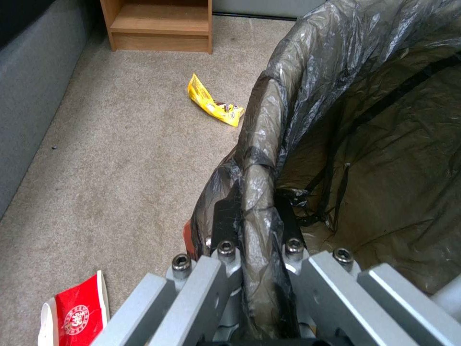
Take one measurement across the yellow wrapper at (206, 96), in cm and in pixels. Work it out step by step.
True size ≈ 17.3 cm
Opposite edges: (188, 84), (238, 120)
Size in pixels = √((238 − 188)² + (120 − 84)²) = 62 px
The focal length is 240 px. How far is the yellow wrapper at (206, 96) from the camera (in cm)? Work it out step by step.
Depth = focal length × true size ÷ size in pixels = 240 × 17.3 ÷ 62 = 67.0 cm
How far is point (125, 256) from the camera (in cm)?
44.9
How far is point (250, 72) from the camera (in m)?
0.801
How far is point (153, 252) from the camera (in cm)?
45.8
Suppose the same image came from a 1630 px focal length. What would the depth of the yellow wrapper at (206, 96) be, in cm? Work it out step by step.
Depth = focal length × true size ÷ size in pixels = 1630 × 17.3 ÷ 62 = 454.8 cm
